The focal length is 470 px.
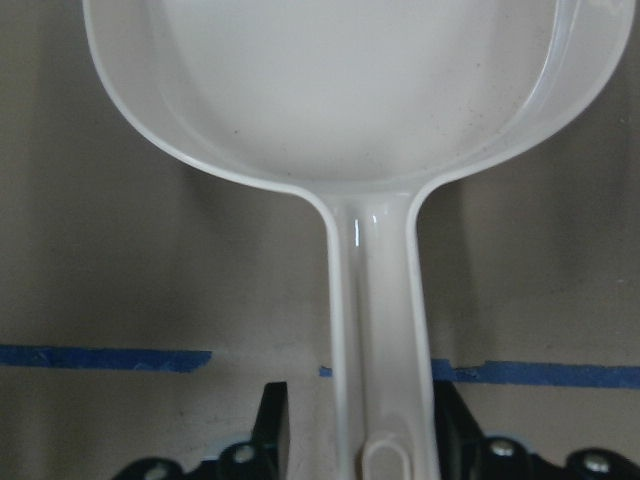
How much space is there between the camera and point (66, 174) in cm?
23.1

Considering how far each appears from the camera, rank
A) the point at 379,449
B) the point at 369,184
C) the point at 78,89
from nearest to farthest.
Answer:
the point at 379,449 → the point at 369,184 → the point at 78,89

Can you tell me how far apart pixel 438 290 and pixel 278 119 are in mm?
111

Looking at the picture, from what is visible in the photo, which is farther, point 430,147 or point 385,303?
point 430,147

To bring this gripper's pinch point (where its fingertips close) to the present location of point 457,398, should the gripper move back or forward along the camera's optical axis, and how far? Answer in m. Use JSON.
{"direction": "back", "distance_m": 0.020}

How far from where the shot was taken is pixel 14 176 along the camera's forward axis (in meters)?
0.23

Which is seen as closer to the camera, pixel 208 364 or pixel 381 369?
pixel 381 369

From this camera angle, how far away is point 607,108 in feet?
0.71

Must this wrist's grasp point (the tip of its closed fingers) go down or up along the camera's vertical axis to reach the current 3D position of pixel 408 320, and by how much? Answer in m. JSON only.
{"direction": "up", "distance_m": 0.033}

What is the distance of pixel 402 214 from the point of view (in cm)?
15.3

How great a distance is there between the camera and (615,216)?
212mm

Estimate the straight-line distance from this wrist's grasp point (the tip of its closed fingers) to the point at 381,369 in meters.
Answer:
0.03

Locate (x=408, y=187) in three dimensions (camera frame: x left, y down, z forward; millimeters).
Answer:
(-29, -18, 155)

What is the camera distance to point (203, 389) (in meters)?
0.22

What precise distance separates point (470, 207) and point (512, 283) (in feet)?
0.13

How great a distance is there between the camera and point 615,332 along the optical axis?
207 mm

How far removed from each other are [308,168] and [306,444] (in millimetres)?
128

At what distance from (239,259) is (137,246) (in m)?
0.05

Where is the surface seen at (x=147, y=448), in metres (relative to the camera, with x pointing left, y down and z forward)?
(0.082, 0.098, 0.217)

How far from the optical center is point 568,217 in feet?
0.70

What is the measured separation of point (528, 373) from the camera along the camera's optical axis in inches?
8.21

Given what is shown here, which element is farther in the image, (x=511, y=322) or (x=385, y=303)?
(x=511, y=322)

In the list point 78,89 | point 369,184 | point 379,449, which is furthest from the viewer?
point 78,89

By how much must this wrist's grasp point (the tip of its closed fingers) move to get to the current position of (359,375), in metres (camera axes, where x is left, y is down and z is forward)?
(0.000, -0.016, -0.017)

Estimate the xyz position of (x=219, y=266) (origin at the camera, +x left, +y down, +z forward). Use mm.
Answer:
(49, 13, 222)

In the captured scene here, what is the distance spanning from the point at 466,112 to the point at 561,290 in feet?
0.30

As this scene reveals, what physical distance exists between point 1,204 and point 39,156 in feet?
0.10
